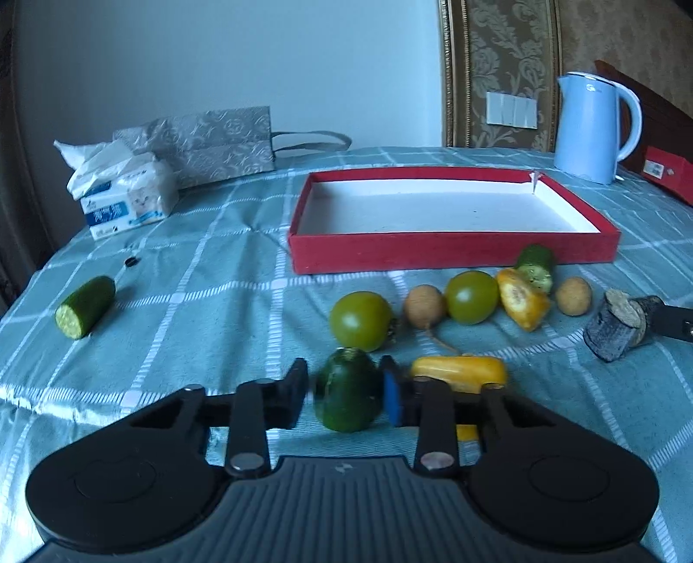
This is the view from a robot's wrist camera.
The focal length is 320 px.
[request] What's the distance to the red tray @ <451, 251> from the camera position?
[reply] About 0.239 m.
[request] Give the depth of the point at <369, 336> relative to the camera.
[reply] About 0.170 m.
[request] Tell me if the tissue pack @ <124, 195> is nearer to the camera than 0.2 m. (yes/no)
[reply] No.
